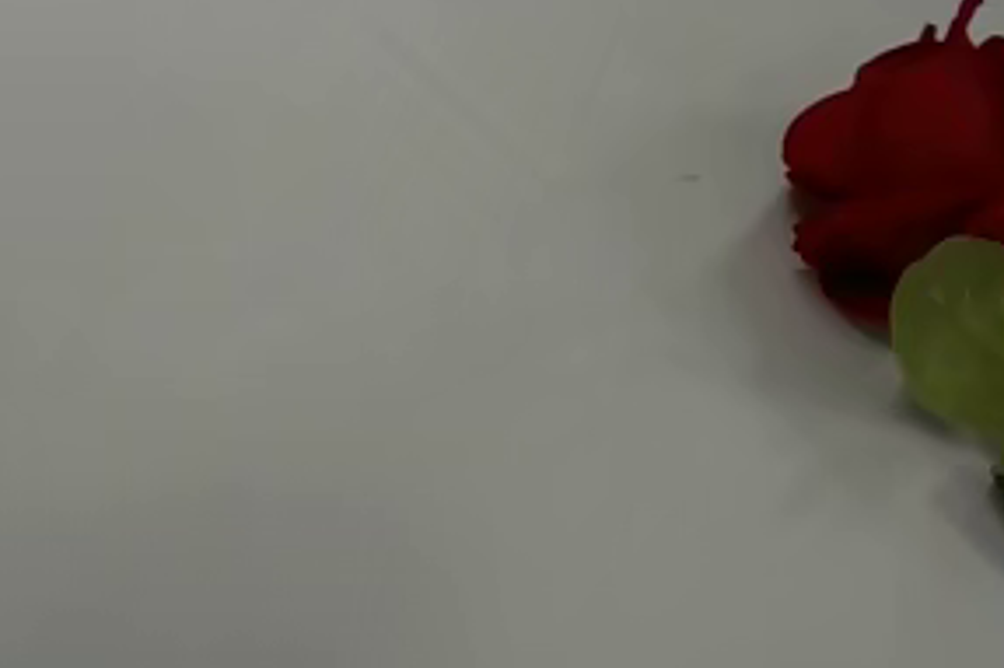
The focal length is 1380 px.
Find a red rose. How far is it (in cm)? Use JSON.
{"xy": [914, 152], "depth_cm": 32.9}
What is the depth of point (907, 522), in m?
0.334
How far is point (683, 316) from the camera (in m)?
0.343
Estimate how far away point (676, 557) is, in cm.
30.8
